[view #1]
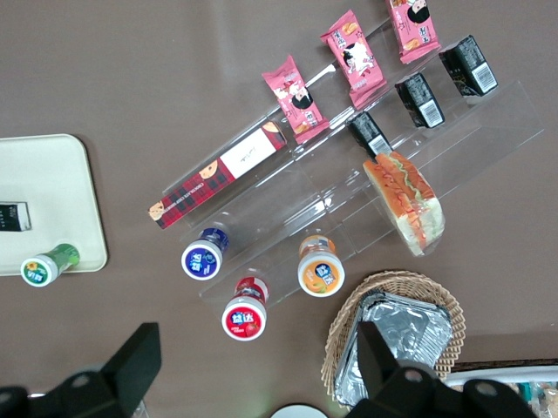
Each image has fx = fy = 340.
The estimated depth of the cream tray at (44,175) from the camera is 62 cm.
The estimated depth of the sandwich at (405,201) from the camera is 36 cm.
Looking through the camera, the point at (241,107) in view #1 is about 58 cm away.
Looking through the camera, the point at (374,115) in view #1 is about 57 cm away.
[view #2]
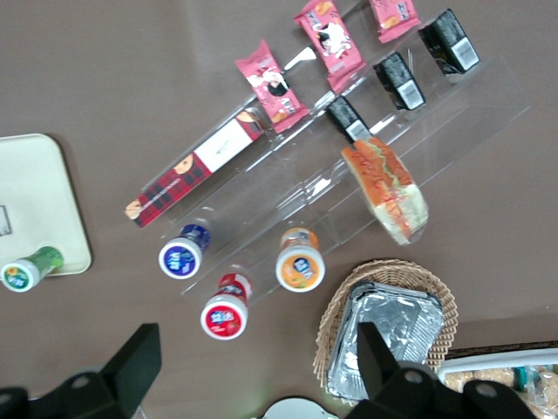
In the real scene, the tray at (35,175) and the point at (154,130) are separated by 24 cm, point to point.
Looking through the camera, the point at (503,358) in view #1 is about 67 cm away.
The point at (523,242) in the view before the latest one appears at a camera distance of 61 cm.
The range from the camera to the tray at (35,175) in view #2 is 60 cm.
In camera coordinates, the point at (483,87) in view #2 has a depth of 53 cm.
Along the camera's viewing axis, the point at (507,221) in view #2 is 60 cm out.
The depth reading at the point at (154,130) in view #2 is 58 cm.
